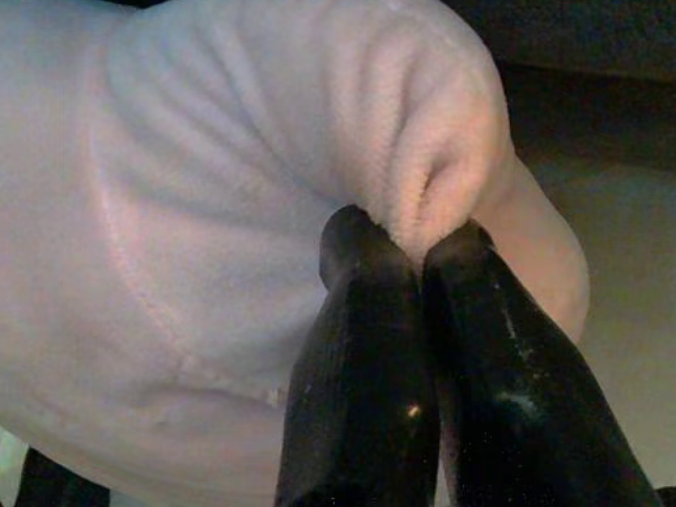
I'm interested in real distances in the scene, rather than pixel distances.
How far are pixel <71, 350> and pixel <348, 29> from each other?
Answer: Roughly 4.3 inches
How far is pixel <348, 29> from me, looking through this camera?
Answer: Roughly 3.6 inches
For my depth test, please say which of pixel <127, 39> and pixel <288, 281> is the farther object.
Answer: Pixel <127, 39>
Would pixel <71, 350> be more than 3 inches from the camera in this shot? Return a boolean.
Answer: True
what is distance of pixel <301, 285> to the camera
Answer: Roughly 4.3 inches
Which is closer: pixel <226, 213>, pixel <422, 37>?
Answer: Pixel <422, 37>
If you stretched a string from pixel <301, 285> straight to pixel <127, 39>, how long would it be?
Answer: Roughly 3.2 inches
